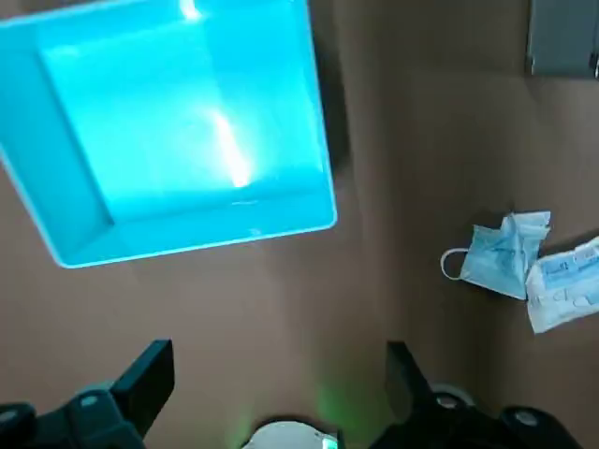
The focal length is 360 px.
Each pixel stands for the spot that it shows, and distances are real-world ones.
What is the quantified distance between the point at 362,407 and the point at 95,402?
0.635 m

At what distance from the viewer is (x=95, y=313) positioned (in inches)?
22.04

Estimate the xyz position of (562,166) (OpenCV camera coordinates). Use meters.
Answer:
(0.339, -0.081, 0.466)

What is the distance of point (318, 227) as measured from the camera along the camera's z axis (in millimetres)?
392

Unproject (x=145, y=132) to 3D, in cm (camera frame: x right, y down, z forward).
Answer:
(-19.2, -12.0, 44.7)

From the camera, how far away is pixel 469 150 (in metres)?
0.456

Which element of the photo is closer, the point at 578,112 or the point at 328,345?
the point at 578,112

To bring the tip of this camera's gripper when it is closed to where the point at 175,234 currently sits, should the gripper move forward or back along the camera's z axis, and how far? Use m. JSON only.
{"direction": "forward", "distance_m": 0.287}

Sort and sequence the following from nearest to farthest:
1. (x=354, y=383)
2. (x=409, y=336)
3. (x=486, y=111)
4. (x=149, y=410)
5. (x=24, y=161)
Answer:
(x=149, y=410), (x=24, y=161), (x=486, y=111), (x=409, y=336), (x=354, y=383)

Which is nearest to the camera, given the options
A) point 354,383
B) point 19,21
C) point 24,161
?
point 19,21

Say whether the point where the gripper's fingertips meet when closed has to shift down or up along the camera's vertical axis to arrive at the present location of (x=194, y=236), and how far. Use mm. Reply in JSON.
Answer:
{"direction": "up", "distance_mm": 43}

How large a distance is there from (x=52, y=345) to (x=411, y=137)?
63.5 cm

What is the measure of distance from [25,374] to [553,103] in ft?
2.908

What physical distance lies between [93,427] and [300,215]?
0.352m

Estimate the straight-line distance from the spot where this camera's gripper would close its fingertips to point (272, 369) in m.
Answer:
0.489

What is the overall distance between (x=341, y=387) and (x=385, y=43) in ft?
1.742

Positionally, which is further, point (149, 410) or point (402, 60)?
point (402, 60)

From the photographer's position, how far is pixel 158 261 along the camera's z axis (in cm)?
52.2

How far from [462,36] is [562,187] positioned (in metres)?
0.243

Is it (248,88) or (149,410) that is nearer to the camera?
(149,410)

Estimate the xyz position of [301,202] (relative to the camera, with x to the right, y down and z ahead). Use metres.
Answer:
(0.001, -0.034, 0.460)

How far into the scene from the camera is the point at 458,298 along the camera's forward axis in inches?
21.67

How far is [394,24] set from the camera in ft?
1.306

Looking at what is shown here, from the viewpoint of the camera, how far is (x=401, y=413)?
115mm

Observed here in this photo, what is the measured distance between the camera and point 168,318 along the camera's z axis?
0.563 m

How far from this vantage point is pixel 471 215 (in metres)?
0.494

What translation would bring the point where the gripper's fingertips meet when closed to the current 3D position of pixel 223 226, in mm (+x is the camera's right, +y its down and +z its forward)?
(-85, -54, 281)
